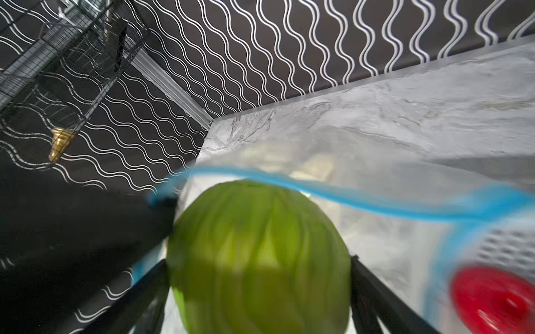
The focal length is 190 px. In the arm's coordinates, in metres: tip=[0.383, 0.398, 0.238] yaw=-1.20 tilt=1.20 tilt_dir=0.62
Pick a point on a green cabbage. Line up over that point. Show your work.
Green cabbage: at (259, 262)
Going straight down, the gripper lands at: (255, 268)
Error right in the picture ≈ 0.016 m
Error up in the picture ≈ -0.003 m
Picture right, in the arm's axes = (cos(yaw), sin(yaw)) = (cos(-1.20), sin(-1.20)) = (0.362, -0.932)
Picture up, in the arm's axes = (-sin(yaw), cos(yaw)) = (0.932, 0.362)
Move = error right · picture right + error up · picture up = 0.016 · (0.362, -0.932) + (-0.003) · (0.932, 0.362) = (0.003, -0.016) m
New position = tip + move = (0.383, 0.398) + (0.003, -0.016) = (0.386, 0.382) m
Length of the move = √(0.003² + (-0.016)²) = 0.016 m
Lined up to begin with (within 0.02 m)? 0.016 < 0.02, so yes
